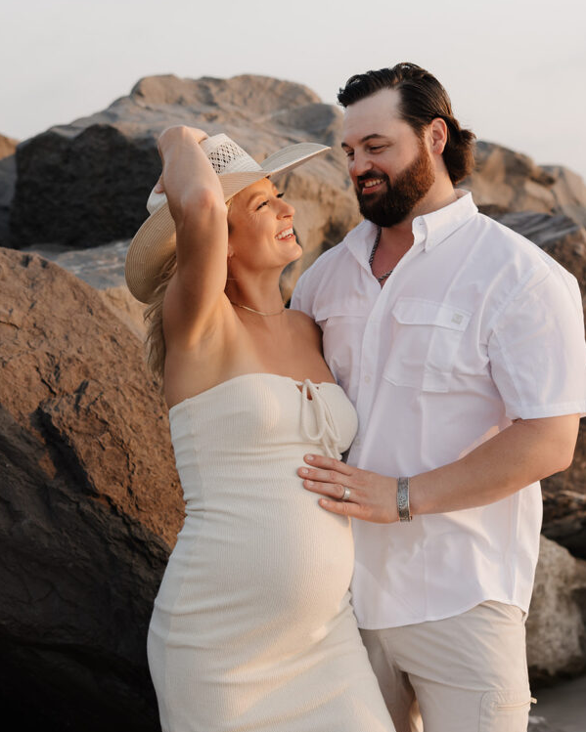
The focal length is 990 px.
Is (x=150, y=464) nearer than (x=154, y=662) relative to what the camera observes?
No

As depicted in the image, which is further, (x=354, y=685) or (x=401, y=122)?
(x=401, y=122)

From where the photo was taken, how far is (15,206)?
6954 millimetres

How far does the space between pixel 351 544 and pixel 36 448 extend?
120cm

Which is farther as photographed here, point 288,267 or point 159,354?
point 288,267

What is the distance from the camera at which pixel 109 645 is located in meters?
3.37

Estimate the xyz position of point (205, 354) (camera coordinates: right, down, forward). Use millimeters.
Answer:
(-235, -32, 2695)

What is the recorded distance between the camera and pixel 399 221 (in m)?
3.19

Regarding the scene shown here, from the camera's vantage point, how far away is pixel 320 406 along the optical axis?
2774mm

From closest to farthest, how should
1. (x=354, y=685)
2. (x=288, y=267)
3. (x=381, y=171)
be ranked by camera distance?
(x=354, y=685) < (x=381, y=171) < (x=288, y=267)

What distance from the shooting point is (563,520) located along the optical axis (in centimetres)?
580

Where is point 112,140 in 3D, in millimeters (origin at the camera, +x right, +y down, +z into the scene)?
(-1171, -1463, 6401)

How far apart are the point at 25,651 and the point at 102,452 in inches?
28.1

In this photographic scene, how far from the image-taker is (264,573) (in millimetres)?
2591

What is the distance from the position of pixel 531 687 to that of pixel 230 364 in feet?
11.9

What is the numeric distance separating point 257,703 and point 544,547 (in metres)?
3.31

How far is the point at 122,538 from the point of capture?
3.45 m

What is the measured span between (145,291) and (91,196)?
369cm

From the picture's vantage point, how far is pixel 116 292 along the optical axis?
4.89 meters

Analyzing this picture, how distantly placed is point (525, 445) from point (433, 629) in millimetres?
569

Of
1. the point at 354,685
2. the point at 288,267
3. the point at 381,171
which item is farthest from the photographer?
the point at 288,267

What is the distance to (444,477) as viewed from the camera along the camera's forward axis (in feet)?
8.98

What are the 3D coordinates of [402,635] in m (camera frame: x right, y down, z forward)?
(0.31, 0.76, 2.82)
